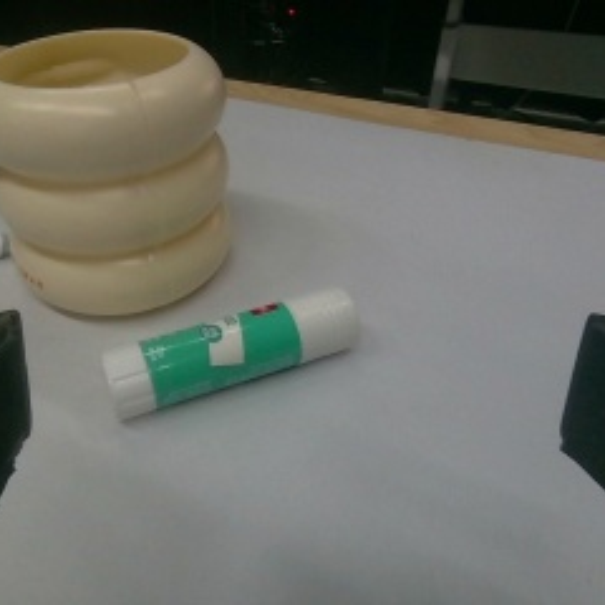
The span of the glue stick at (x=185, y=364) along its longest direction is 9.5 cm.
